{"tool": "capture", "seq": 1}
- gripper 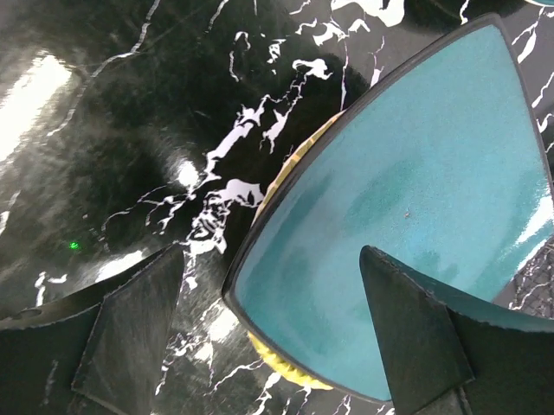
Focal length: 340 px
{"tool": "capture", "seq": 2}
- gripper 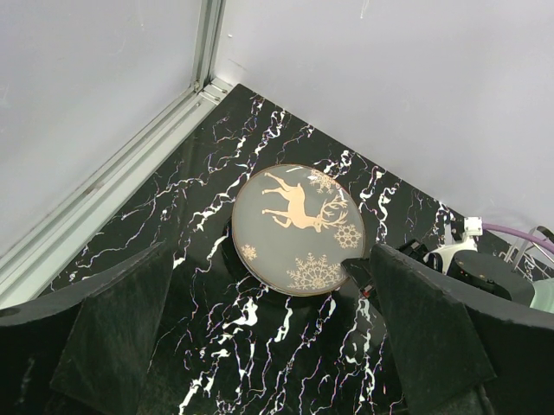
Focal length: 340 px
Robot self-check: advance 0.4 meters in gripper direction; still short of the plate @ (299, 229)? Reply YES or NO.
NO.
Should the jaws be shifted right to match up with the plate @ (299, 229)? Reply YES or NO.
YES.
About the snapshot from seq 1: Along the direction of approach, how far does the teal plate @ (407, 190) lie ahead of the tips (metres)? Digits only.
0.037
